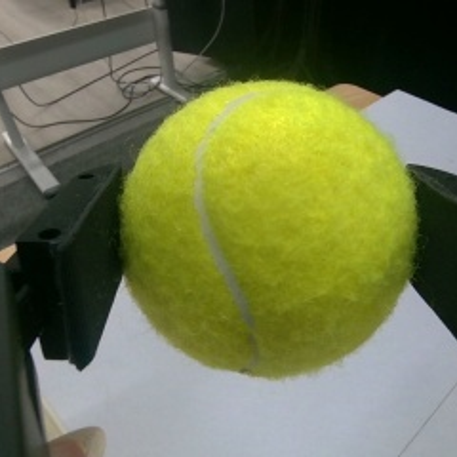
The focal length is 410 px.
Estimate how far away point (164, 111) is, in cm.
197.4
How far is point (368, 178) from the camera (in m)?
0.084
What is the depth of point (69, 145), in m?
1.767
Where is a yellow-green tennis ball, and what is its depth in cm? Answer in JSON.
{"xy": [267, 200], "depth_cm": 7.8}
